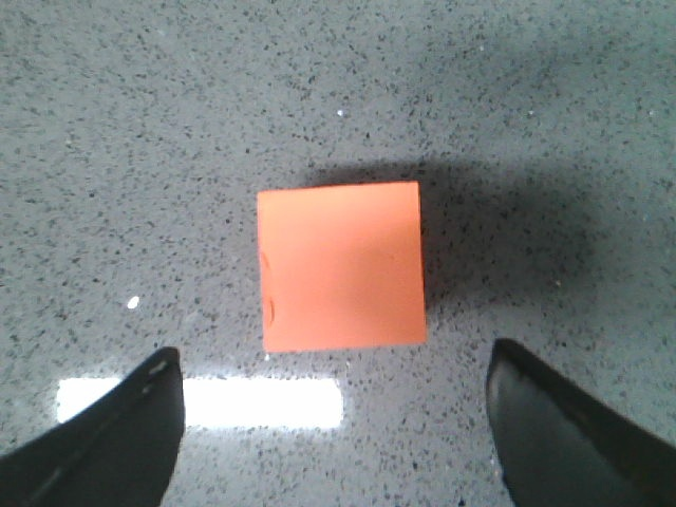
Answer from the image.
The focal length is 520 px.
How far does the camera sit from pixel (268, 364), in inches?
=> 10.0
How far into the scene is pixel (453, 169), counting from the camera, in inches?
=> 10.0
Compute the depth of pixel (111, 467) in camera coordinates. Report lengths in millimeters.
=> 77
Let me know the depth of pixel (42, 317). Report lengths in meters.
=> 0.260
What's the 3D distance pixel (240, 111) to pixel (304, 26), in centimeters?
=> 5.3
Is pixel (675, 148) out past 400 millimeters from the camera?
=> No.
